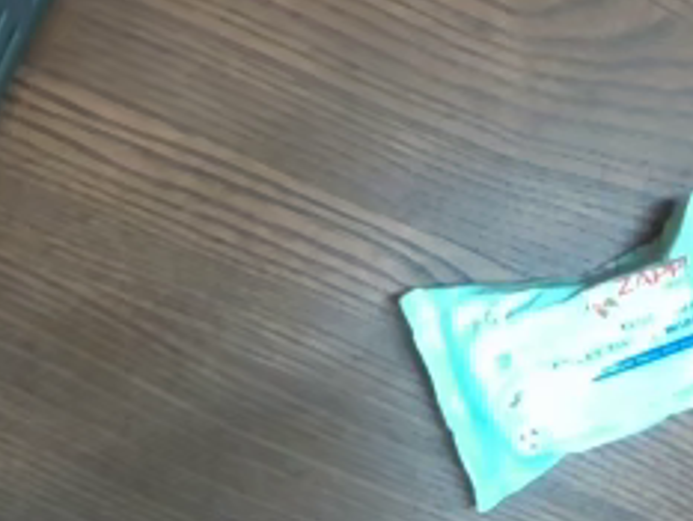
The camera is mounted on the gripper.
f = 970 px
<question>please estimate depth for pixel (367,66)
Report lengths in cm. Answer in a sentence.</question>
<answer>Looking through the camera, pixel (367,66) is about 38.2 centimeters away.</answer>
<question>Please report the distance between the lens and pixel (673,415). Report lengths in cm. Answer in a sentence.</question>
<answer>Measured from the camera, pixel (673,415) is 35.6 centimeters away.</answer>
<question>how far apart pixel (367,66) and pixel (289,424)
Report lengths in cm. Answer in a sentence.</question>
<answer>Pixel (367,66) and pixel (289,424) are 14.2 centimeters apart.</answer>
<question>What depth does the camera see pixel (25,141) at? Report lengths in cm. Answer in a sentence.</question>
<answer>Pixel (25,141) lies at roughly 37.6 centimeters from the camera.</answer>
